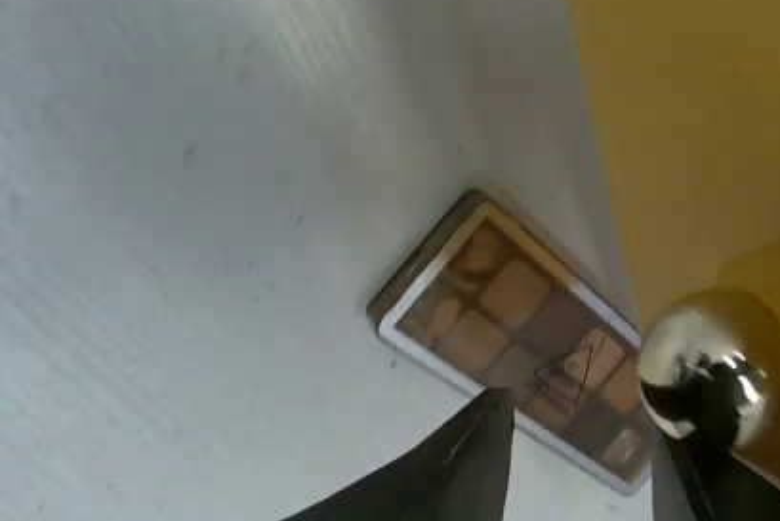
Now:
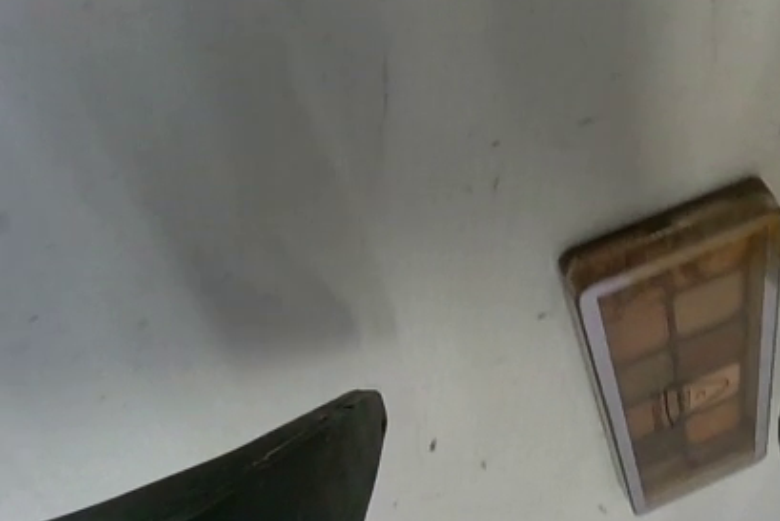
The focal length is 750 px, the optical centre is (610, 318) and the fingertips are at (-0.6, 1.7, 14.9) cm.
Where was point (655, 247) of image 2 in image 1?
[415, 271]
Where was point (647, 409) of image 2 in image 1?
[543, 400]
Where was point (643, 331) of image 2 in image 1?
[474, 337]
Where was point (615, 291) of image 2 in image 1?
[404, 316]
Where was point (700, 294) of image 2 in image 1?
[499, 289]
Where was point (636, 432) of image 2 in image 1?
[555, 424]
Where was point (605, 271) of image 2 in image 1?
[389, 306]
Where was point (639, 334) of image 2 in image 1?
[473, 342]
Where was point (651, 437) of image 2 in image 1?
[575, 425]
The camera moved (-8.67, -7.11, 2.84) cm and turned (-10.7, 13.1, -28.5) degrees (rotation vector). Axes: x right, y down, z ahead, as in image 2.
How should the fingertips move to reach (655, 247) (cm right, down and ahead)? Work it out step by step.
In image 1: (415, 271)
Lens distortion: small
Without the rotation = (415, 271) rotated by (10.7, -13.1, 28.5) degrees = (302, -24)
Shift in x = 302 − 655 = -353 px
Pixels from centre = 302 − 610 = -308 px
Depth = (focal length × move right − pixels from centre × move ahead) / shift = (750 × (-8.67) − (-308) × 2.84) / (-353) = (-6502.5 − (-874.72)) / (-353) = -5627.78 / (-353) = 15.9 cm
Right of the camera = (x − centre x) × depth / focal length = (655 − 610) × 15.9 / 750 = 1.0 cm
Down from the camera = (y − centre y) × depth / focal length = (247 − 318) × 15.9 / 750 = -1.5 cm
Offset = (right, down, depth) − fingertips = (1.0, -1.5, 15.9) − (-0.6, 1.7, 14.9) = (1.6, -3.2, 1.0) cm
Is that point where the fingertips would close? no
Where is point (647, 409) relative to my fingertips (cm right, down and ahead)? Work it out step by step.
In image 1: (543, 400)
Lens distortion: small
Without the rotation = (543, 400) rotated by (10.7, -13.1, 28.5) degrees = (372, 177)
Shift in x = 372 − 647 = -275 px
Pixels from centre = 372 − 610 = -238 px
Depth = (focal length × move right − pixels from centre × move ahead) / shift = (750 × (-8.67) − (-238) × 2.84) / (-275) = (-6502.5 − (-675.92)) / (-275) = -5826.58 / (-275) = 21.2 cm
Right of the camera = (x − centre x) × depth / focal length = (647 − 610) × 21.2 / 750 = 1.0 cm
Down from the camera = (y − centre y) × depth / focal length = (409 − 318) × 21.2 / 750 = 2.6 cm
Offset = (right, down, depth) − fingertips = (1.0, 2.6, 21.2) − (-0.6, 1.7, 14.9) = (1.6, 0.9, 6.3) cm
Is that point where the fingertips would close? no
